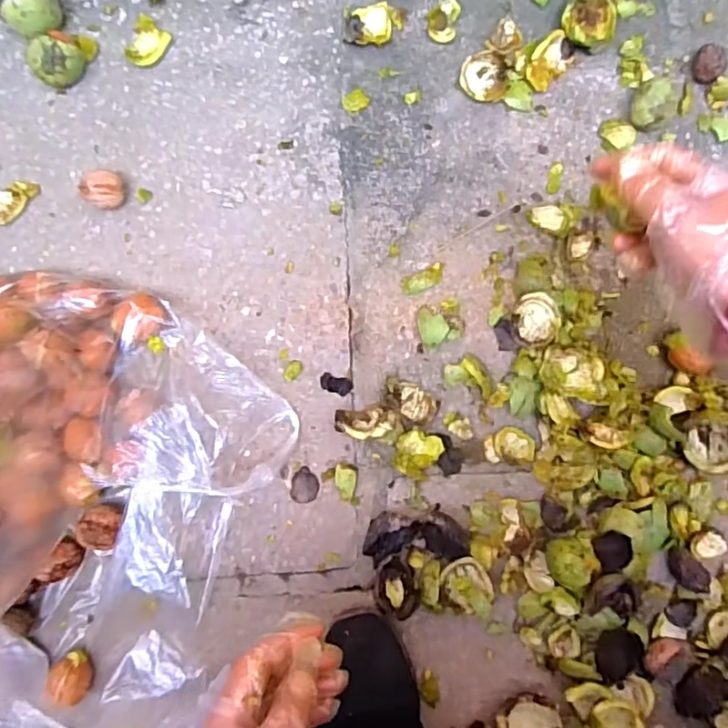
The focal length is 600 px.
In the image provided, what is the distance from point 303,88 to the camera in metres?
0.570

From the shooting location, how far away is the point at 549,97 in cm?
57.3

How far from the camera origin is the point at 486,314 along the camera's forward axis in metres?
0.562

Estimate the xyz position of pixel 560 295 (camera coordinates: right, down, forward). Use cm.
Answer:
(18.9, -6.5, 55.4)

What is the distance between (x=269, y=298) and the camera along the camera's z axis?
56.0 cm

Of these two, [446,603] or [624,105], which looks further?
[624,105]

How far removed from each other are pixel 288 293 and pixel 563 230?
27.0 cm

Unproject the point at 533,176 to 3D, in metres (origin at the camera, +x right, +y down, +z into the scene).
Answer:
(0.168, -0.185, 0.572)

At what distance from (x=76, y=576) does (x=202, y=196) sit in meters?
0.360

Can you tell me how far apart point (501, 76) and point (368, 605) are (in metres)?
0.510

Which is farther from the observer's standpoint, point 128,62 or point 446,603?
point 128,62

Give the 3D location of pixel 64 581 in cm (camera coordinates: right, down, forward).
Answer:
(-26.3, 19.2, 55.2)

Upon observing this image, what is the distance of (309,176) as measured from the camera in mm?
565

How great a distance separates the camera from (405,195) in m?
0.569

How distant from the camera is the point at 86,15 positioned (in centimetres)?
58.4

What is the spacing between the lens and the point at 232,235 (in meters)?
0.564

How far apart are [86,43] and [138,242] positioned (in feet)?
0.641

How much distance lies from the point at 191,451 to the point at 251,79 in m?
0.352

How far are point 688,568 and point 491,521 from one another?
7.11 inches

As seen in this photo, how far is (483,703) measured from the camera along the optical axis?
1.754ft
